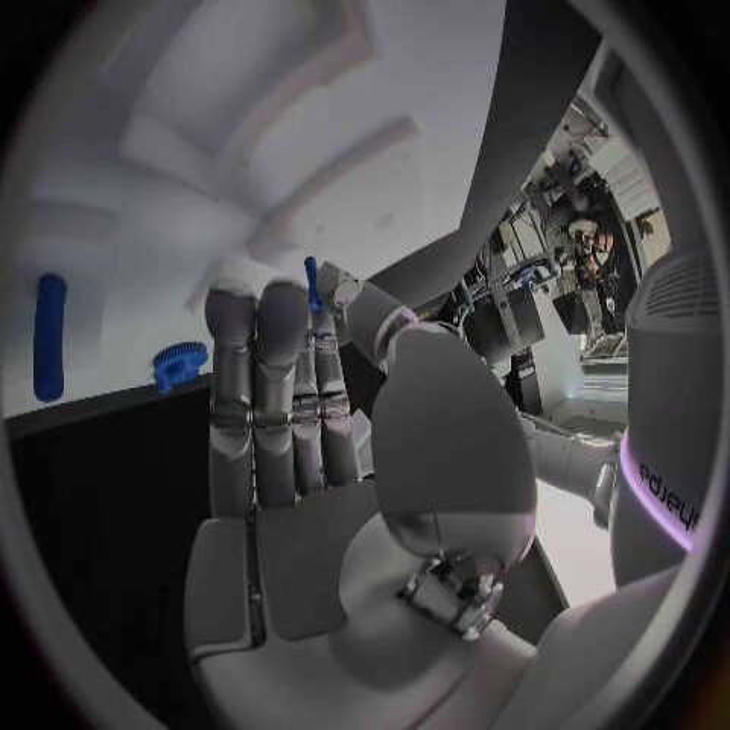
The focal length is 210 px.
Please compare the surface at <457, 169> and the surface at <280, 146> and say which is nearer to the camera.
surface at <280, 146>
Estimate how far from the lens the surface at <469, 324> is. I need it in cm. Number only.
119.8
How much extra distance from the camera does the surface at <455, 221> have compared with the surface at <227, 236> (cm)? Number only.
9.9
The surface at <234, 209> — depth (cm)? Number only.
8.0
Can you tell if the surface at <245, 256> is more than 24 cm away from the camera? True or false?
false
